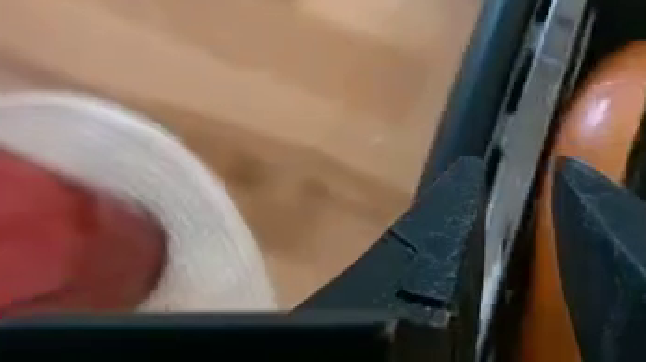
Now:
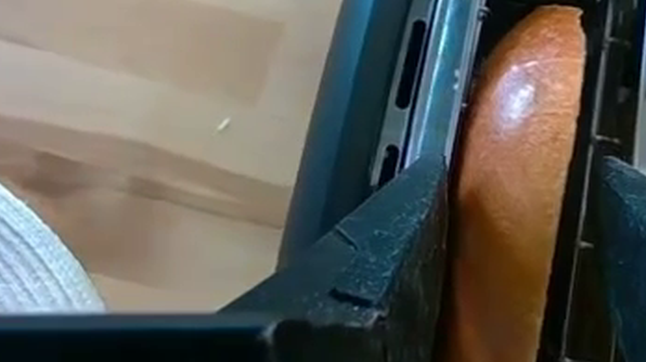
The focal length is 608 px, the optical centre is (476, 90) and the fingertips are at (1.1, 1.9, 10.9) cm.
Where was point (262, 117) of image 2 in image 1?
[408, 137]
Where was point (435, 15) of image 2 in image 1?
[537, 48]
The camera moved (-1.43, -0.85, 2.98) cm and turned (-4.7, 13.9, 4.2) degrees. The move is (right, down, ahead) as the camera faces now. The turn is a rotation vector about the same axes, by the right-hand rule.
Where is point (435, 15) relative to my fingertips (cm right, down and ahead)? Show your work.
Match in image 1: (537, 48)
Lens distortion: small
Corrected for the turn = (537, 48) rotated by (4.7, -13.9, -4.2) degrees = (383, -2)
Parallax in x = 383 − 435 = -52 px
Pixels from centre = 383 − 476 = -93 px
Depth = (focal length × move right − pixels from centre × move ahead) / parallax = (608 × (-1.43) − (-93) × 2.98) / (-52) = (-869.44 − (-277.14)) / (-52) = -592.3 / (-52) = 11.4 cm
Right of the camera = (x − centre x) × depth / focal length = (435 − 476) × 11.4 / 608 = -0.8 cm
Down from the camera = (y − centre y) × depth / focal length = (15 − 90) × 11.4 / 608 = -1.4 cm
Offset = (right, down, depth) − fingertips = (-0.8, -1.4, 11.4) − (1.1, 1.9, 10.9) = (-1.9, -3.3, 0.5) cm
Would closing now pinch that exact spot? no
